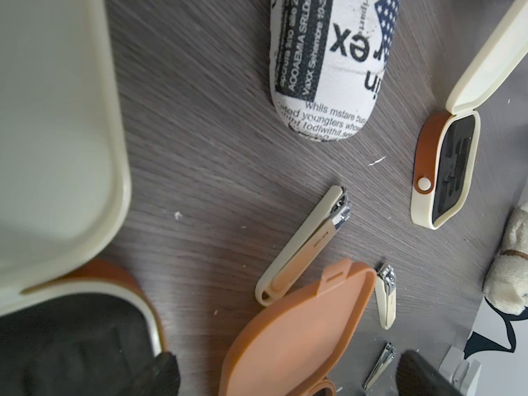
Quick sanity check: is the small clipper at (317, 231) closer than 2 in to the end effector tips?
Nope.
